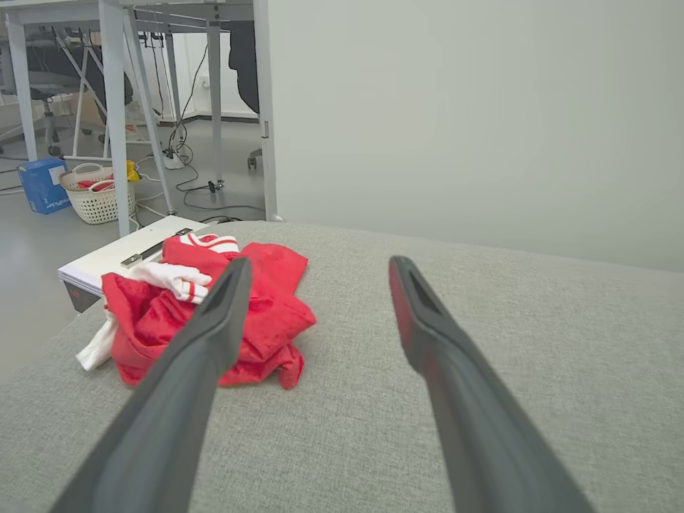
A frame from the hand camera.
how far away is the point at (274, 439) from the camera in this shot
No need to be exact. roughly 23cm
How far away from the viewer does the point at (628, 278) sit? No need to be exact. roughly 42cm
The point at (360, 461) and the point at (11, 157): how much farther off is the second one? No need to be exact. roughly 174cm
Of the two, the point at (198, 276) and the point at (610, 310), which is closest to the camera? the point at (198, 276)
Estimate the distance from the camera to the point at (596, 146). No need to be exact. roughly 58cm
